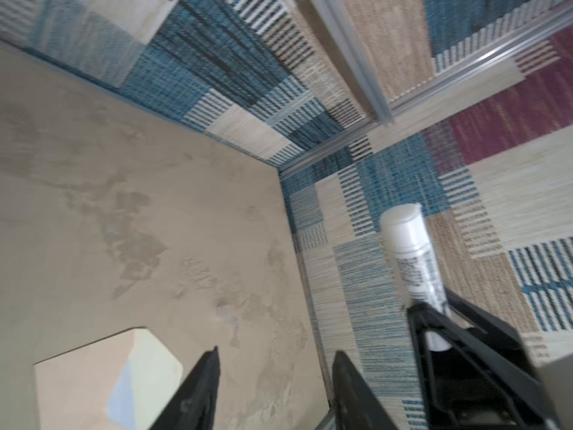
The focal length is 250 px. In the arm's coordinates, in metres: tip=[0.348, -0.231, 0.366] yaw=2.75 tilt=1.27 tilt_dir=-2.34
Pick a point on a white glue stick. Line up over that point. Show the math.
White glue stick: at (408, 242)
Going straight down, the gripper lands at: (15, 402)
Error right in the picture ≈ 0.068 m
Error up in the picture ≈ 0.064 m
Picture right, in the arm's axes = (cos(yaw), sin(yaw)) = (cos(2.75), sin(2.75)) = (-0.924, 0.382)
Picture up, in the arm's axes = (-sin(yaw), cos(yaw)) = (-0.382, -0.924)
Move = error right × picture right + error up × picture up = 0.068 × (-0.924, 0.382) + 0.064 × (-0.382, -0.924) = (-0.087, -0.033) m
Target = tip + move = (0.348, -0.231) + (-0.087, -0.033) = (0.261, -0.264) m
Distance to move = √((-0.087)² + (-0.033)²) = 0.093 m
Lined up already (within 0.02 m)? 0.093 ≥ 0.02, so no
